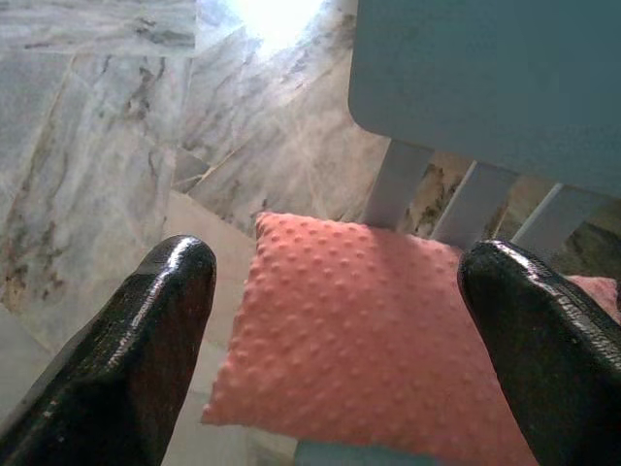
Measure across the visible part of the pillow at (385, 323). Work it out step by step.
Real size: about 21.9 cm
Edges: (368, 443), (399, 234)
Size in the image = sqrt((399 - 368)^2 + (443 - 234)^2) = 211 px
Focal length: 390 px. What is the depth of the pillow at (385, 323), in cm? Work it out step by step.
Distance = focal length * real size / size in the image = 390 * 21.9 / 211 = 40.5 cm
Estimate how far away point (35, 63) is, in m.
0.997
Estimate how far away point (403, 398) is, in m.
0.354
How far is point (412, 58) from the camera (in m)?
0.334
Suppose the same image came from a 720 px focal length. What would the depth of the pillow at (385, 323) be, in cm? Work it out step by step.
Distance = focal length * real size / size in the image = 720 * 21.9 / 211 = 74.7 cm
